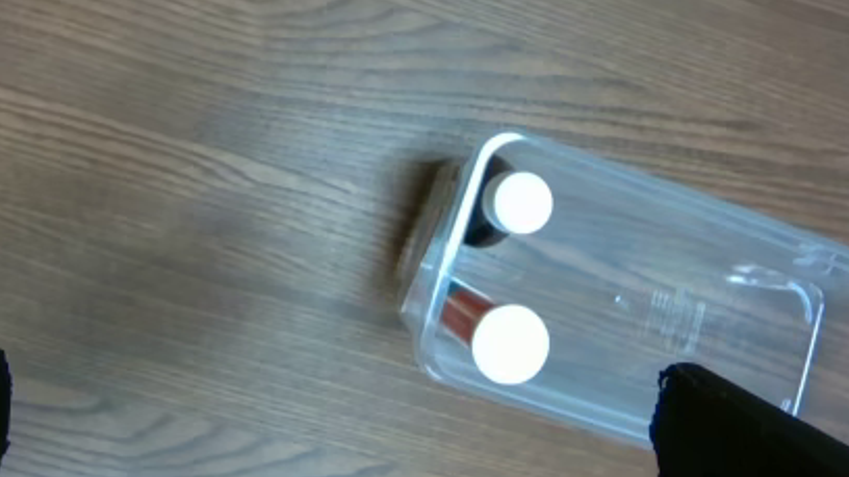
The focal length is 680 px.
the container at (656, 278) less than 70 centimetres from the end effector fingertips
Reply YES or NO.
YES
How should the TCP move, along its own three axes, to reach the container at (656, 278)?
right: 21.9 centimetres, then down: 20.5 centimetres, then forward: 29.8 centimetres
